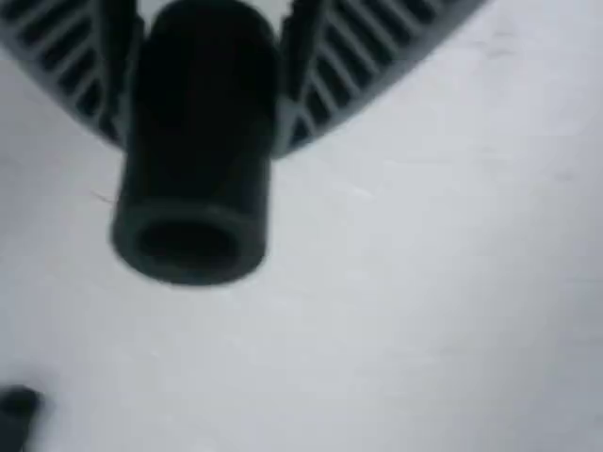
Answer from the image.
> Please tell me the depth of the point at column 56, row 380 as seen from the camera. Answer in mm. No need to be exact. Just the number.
245
